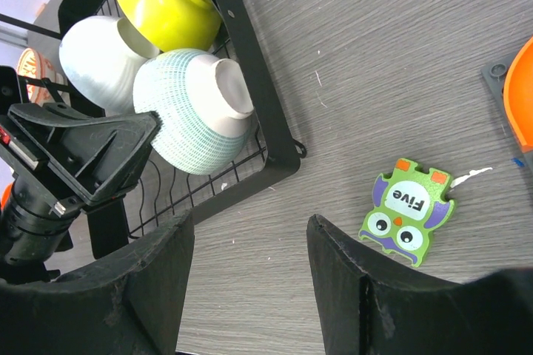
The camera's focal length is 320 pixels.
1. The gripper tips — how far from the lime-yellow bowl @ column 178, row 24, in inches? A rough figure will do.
9
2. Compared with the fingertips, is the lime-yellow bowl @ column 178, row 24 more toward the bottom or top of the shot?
Top
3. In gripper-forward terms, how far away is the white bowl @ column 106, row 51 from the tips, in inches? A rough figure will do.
9
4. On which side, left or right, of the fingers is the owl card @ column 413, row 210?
right
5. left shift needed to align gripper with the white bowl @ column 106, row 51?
Yes
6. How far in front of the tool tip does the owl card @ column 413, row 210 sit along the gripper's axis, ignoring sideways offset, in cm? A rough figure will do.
5
